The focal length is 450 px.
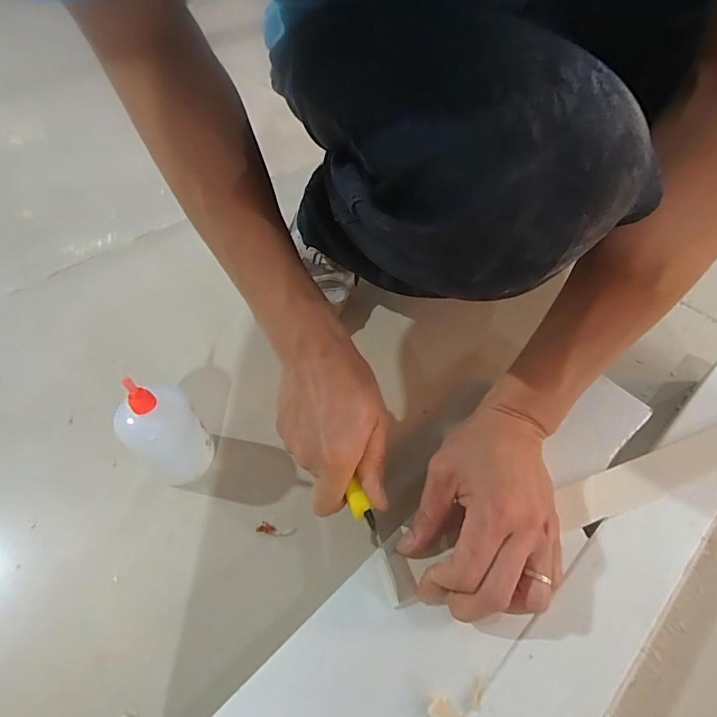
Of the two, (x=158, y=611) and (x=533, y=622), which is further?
(x=158, y=611)

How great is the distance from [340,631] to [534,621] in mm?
127

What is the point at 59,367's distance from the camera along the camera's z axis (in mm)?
507

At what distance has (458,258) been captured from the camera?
0.635 feet

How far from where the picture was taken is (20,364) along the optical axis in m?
0.514

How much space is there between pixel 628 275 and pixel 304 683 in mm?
322

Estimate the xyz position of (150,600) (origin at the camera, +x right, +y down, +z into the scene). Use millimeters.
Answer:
(-154, 178, 365)

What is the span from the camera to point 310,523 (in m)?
0.391

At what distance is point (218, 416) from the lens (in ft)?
1.514

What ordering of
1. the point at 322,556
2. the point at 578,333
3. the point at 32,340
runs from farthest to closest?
the point at 32,340, the point at 322,556, the point at 578,333

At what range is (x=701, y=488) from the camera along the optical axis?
0.342 m

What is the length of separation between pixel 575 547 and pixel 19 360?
1.877 feet

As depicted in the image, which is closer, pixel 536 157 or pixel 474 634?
pixel 536 157

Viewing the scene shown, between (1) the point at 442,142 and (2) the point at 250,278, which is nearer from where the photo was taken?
(1) the point at 442,142

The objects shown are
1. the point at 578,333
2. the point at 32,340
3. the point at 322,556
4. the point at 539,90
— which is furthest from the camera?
the point at 32,340

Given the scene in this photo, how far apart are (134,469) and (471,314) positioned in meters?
0.375

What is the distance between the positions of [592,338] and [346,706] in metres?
0.273

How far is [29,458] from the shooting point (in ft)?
1.467

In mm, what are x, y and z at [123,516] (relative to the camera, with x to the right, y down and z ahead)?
(-196, 131, 408)

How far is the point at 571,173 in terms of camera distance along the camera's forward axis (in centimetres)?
16.9

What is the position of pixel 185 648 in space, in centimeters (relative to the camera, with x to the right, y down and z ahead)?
(-12.0, 20.3, 34.6)

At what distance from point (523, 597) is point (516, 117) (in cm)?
26.8

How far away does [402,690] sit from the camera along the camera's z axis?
28.8cm
